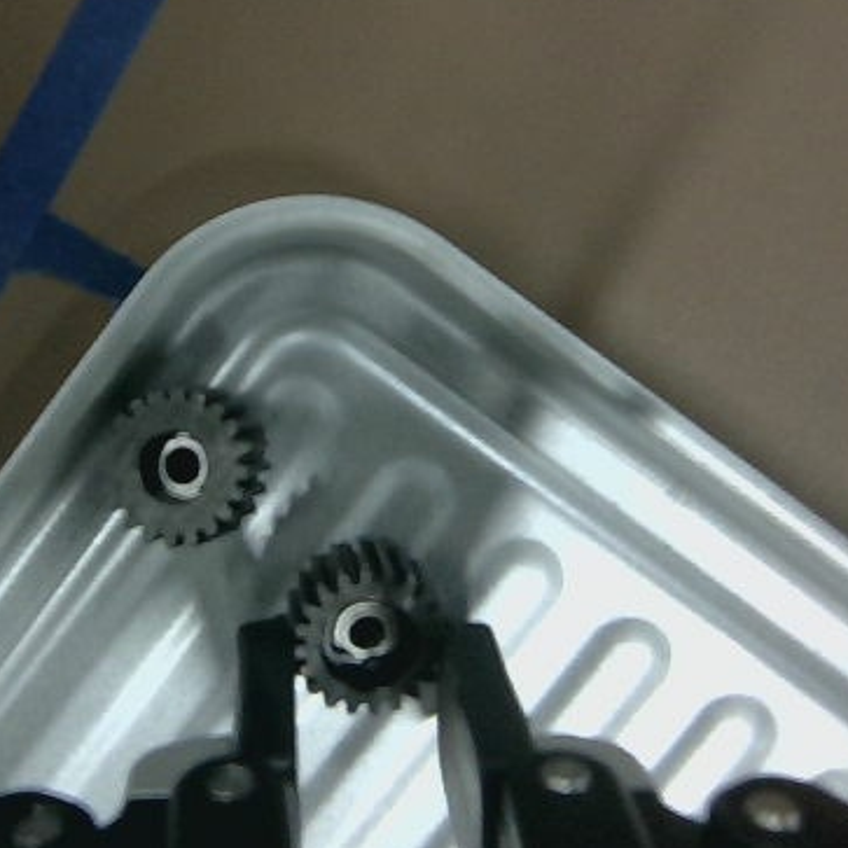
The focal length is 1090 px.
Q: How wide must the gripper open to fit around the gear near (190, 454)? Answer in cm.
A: Roughly 2.0cm.
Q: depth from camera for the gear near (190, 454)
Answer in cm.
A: 14.8cm, roughly.
